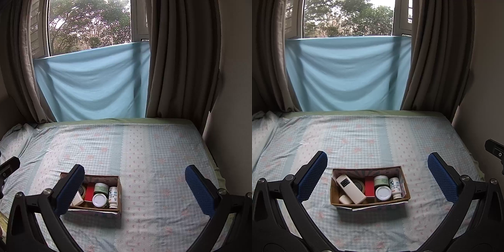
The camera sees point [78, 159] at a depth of seventy centimetres.
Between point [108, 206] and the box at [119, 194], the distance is nine centimetres.
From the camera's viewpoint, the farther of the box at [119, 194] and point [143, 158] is point [143, 158].
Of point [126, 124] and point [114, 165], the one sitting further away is point [126, 124].
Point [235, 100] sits fifty-three centimetres from the camera.
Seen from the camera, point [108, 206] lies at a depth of forty-four centimetres.
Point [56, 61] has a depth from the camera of ninety centimetres.
